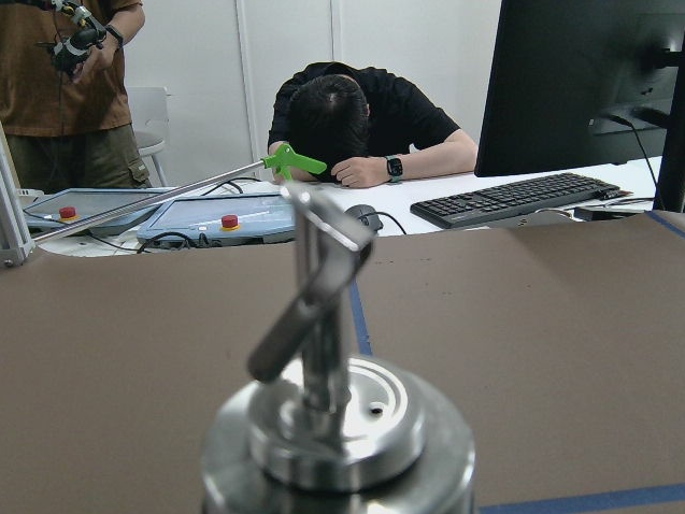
Tell me: the black keyboard at (514, 198) or the dark monitor at (580, 85), which is nearer the camera?
The dark monitor.
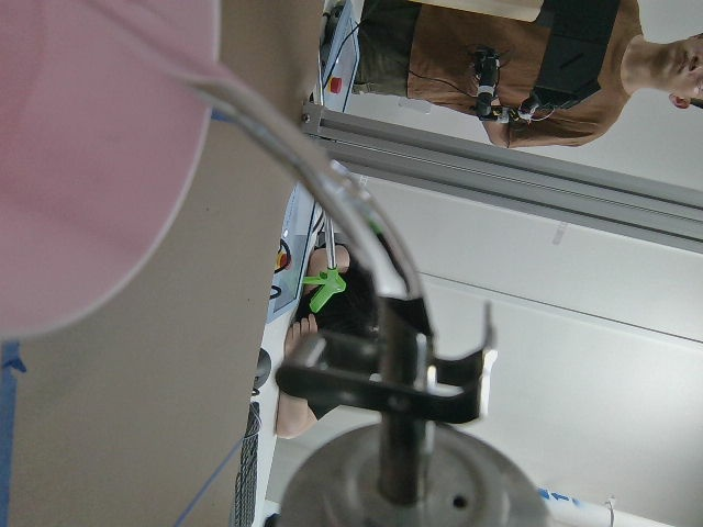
Tell me: the spot at pixel (479, 59) or the cup at (89, 144), which is nearer the camera?
The cup at (89, 144).
